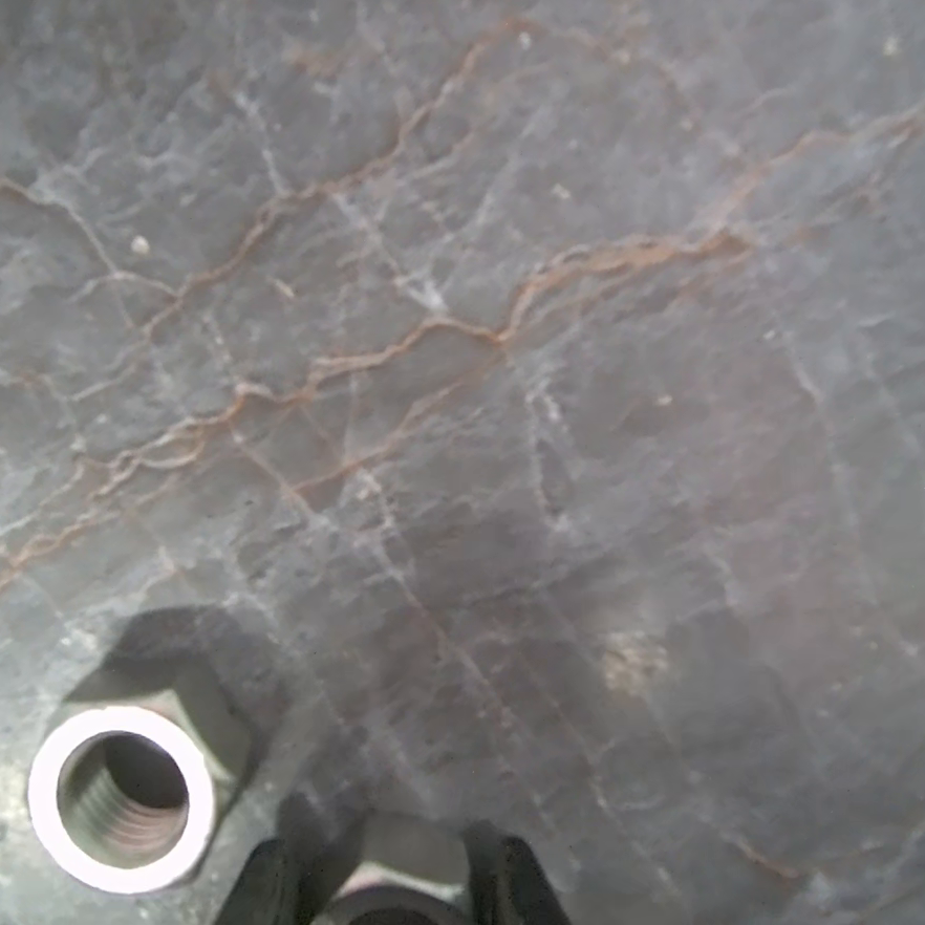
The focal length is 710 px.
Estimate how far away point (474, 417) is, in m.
0.09
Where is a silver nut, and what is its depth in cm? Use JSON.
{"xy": [136, 771], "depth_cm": 9.6}
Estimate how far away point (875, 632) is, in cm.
9.1
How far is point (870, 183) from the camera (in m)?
0.08
